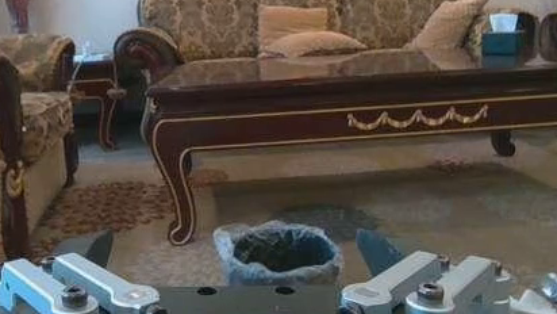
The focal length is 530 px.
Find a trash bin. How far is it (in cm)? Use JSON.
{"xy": [275, 252], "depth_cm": 114.0}
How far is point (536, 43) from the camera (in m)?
2.91
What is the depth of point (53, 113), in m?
1.87
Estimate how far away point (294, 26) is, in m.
3.34
